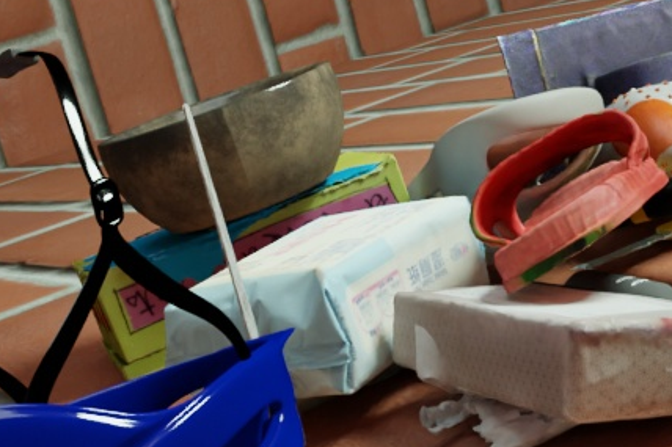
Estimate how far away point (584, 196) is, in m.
0.728
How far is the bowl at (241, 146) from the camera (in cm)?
95.2
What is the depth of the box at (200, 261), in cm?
98.9
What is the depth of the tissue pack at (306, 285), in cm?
78.9
